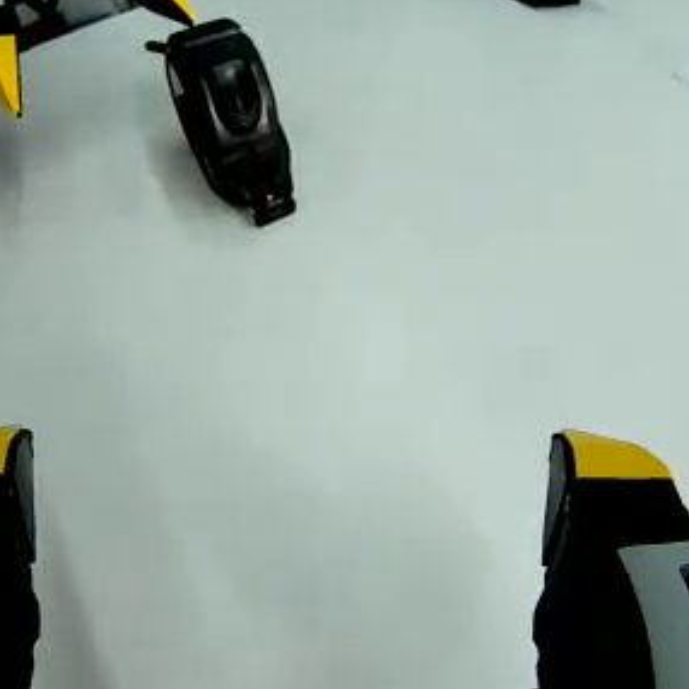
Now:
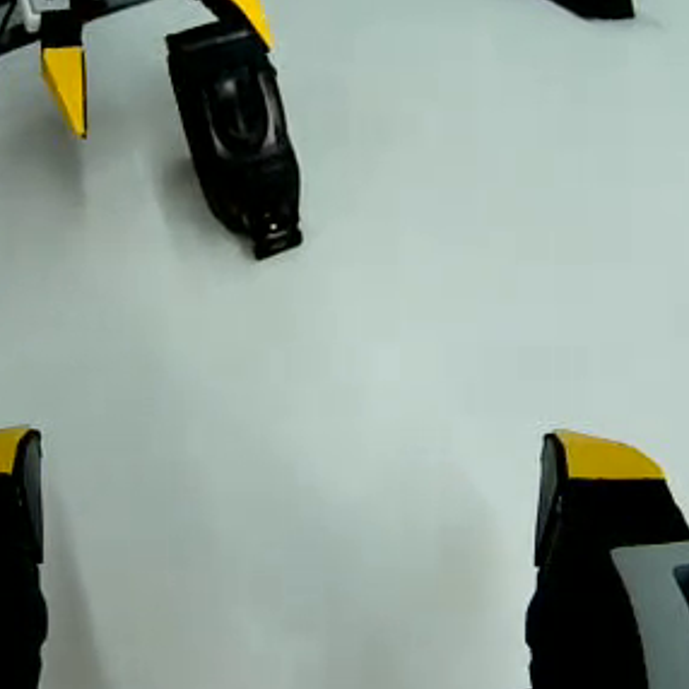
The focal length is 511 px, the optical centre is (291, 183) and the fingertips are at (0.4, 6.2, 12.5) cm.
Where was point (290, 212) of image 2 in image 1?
[284, 183]
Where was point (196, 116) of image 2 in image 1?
[193, 104]
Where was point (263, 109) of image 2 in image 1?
[257, 94]
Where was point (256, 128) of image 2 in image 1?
[252, 111]
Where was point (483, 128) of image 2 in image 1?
[447, 109]
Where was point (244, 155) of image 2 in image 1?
[241, 135]
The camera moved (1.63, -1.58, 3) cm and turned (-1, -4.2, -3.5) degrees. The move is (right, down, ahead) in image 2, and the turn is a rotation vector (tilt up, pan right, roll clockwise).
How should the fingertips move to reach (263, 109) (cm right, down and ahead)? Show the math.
In image 1: (257, 94)
Lens distortion: small
Corrected for the turn = (257, 94) rotated by (1, 4.2, 3.5) degrees = (300, 84)
Parallax in x = 300 - 263 = 37 px
Pixels from centre = 300 - 291 = 9 px
Depth = (focal length * move right - pixels from centre * move ahead) / parallax = (511 * 1.63 - 9 * 3) / 37 = (832.93 - 27) / 37 = 805.93 / 37 = 21.8 cm
Right of the camera = (x - centre x) * depth / focal length = (263 - 291) * 21.8 / 511 = -1.2 cm
Down from the camera = (y - centre y) * depth / focal length = (109 - 183) * 21.8 / 511 = -3.2 cm
Offset = (right, down, depth) - fingertips = (-1.2, -3.2, 21.8) - (0.4, 6.2, 12.5) = (-1.6, -9.4, 9.3) cm
If I closed now, would that point be between the fingertips? no
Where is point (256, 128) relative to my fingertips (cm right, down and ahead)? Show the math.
In image 1: (252, 111)
Lens distortion: small
Corrected for the turn = (252, 111) rotated by (1, 4.2, 3.5) degrees = (294, 101)
Parallax in x = 294 - 256 = 38 px
Pixels from centre = 294 - 291 = 3 px
Depth = (focal length * move right - pixels from centre * move ahead) / parallax = (511 * 1.63 - 3 * 3) / 38 = (832.93 - 9) / 38 = 823.93 / 38 = 21.7 cm
Right of the camera = (x - centre x) * depth / focal length = (256 - 291) * 21.7 / 511 = -1.5 cm
Down from the camera = (y - centre y) * depth / focal length = (128 - 183) * 21.7 / 511 = -2.3 cm
Offset = (right, down, depth) - fingertips = (-1.5, -2.3, 21.7) - (0.4, 6.2, 12.5) = (-1.9, -8.5, 9.2) cm
If I closed now, would that point be between the fingertips? no
